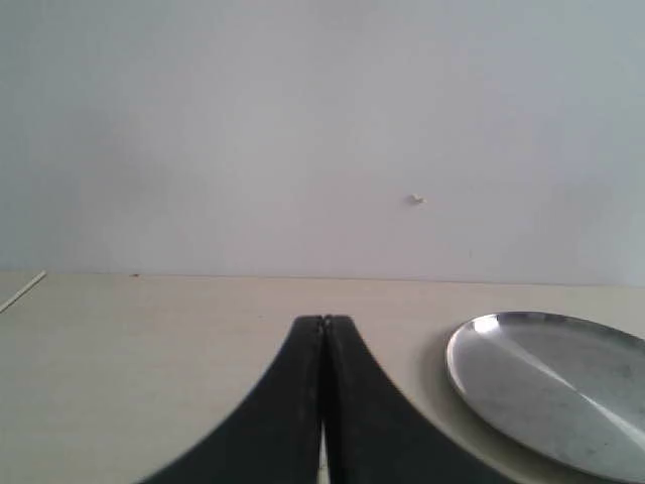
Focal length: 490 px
Operator: Which is nearer in depth, pixel (568, 466) or pixel (248, 51)?
Robot: Pixel (568, 466)
Operator: Can you estimate how far pixel (215, 470) is from pixel (562, 343)? Measure in cm. A rough figure will do.
Robot: 59 cm
Operator: Hey, which is nearer the camera, pixel (396, 421) or pixel (146, 202)?
Robot: Pixel (396, 421)
Operator: Kindly provide the distance between pixel (396, 421) and pixel (568, 466). Measure in cm. A rough figure will do.
Robot: 40 cm
